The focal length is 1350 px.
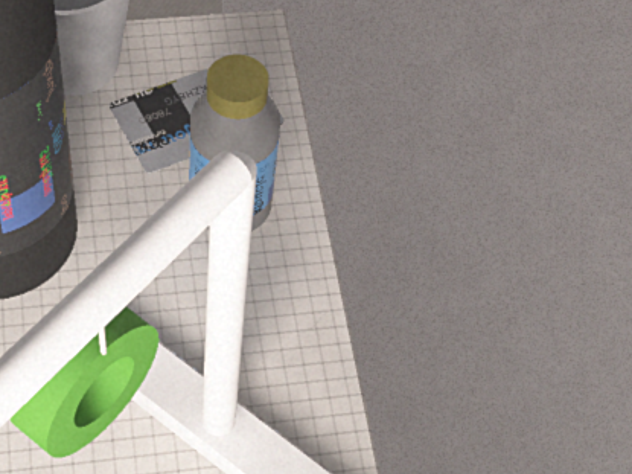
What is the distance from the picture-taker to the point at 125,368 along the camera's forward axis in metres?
0.512

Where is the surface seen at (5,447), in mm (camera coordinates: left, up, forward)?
(148, -100, 643)

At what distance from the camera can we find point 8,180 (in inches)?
23.98

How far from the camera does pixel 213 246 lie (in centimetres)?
51.0

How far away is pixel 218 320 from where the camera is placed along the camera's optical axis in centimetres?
55.3

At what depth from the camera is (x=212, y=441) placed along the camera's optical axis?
64.2 cm

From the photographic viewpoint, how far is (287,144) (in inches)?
29.83

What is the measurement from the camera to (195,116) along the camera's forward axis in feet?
2.184

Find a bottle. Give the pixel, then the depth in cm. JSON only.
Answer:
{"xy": [238, 124], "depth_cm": 65.2}

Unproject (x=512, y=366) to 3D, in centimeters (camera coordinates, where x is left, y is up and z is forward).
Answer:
(-21.8, -14.4, 150.8)

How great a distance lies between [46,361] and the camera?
424 millimetres
